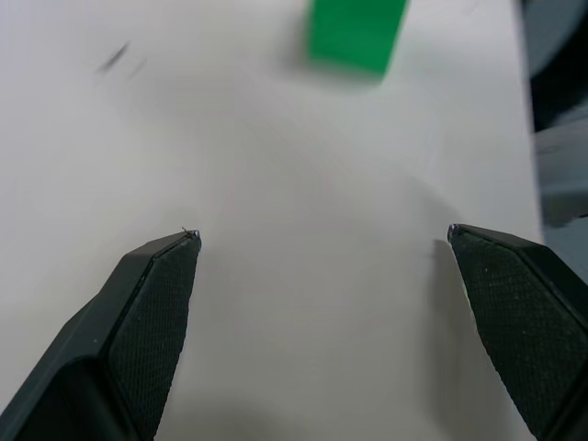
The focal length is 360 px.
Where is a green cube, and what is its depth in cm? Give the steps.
Location: (354, 32)
Edge pixels: (311, 18), (395, 37)
Size in pixels = √((395 − 311)² + (37 − 18)²) = 86 px
Physical size ≈ 2.8 cm
Depth = focal length × physical size ÷ size in pixels = 360 × 2.8 ÷ 86 = 11.7 cm
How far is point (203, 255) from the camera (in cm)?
10.9
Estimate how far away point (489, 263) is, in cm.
8.3
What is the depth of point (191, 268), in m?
0.095
